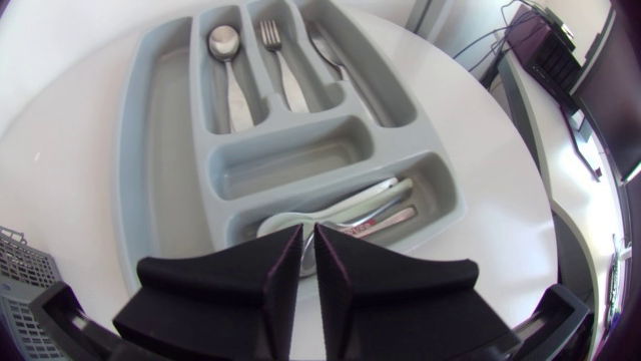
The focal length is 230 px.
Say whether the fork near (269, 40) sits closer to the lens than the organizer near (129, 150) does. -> no
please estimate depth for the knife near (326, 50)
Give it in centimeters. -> 28.3
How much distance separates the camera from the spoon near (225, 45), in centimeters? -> 25.0
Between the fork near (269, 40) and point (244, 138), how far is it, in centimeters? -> 19.2
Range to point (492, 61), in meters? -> 0.645
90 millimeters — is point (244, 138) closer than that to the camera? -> no
